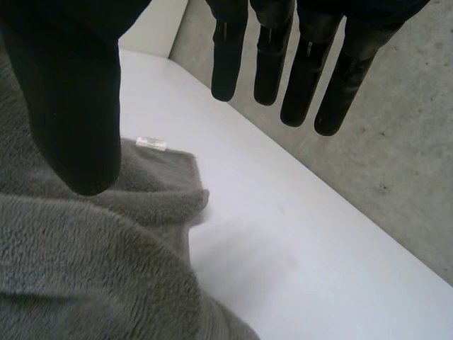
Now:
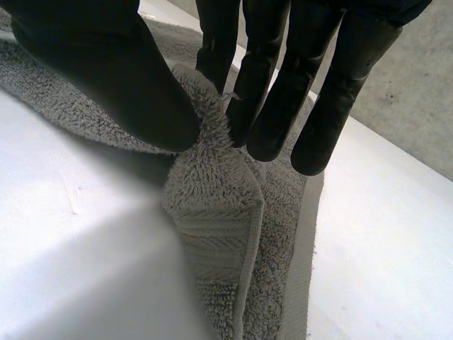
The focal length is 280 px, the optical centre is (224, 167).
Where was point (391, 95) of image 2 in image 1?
[384, 187]
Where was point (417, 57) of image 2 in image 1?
[409, 157]
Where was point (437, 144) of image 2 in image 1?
[426, 239]
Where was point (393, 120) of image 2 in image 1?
[385, 209]
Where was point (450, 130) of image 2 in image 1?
[439, 228]
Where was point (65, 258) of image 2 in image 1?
out of view
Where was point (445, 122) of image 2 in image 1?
[434, 219]
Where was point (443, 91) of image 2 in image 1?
[432, 191]
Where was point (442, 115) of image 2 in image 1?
[432, 213]
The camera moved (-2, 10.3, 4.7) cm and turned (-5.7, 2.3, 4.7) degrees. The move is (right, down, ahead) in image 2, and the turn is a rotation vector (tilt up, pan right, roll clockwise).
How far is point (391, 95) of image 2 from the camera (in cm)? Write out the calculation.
In image 1: (384, 187)
Lens distortion: small
Corrected for the turn = (384, 187) rotated by (5.7, -2.3, -4.7) degrees = (369, 147)
Disparity in y = 147 - 95 = 52 px
Pixels from centre = 147 - 167 = -20 px
Depth = (focal length * move down - pixels from centre * move ahead) / disparity = (280 * 10.3 - (-20) * 4.7) / 52 = (2884 - (-94)) / 52 = 2978 / 52 = 57.3 cm
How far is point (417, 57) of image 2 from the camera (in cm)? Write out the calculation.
In image 1: (409, 157)
Lens distortion: small
Corrected for the turn = (409, 157) rotated by (5.7, -2.3, -4.7) degrees = (393, 115)
Disparity in y = 115 - 57 = 58 px
Pixels from centre = 115 - 167 = -52 px
Depth = (focal length * move down - pixels from centre * move ahead) / disparity = (280 * 10.3 - (-52) * 4.7) / 58 = (2884 - (-244.4)) / 58 = 3128.4 / 58 = 53.9 cm
